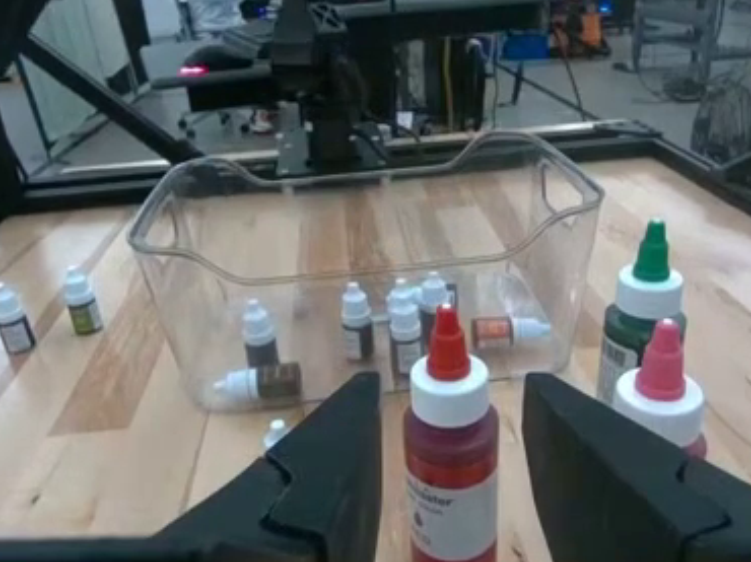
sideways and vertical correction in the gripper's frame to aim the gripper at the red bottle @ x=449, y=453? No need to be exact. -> Go 0.01 m right and 0.08 m down.
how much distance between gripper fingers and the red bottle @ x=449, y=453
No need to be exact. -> About 0.12 m from the red bottle @ x=449, y=453.
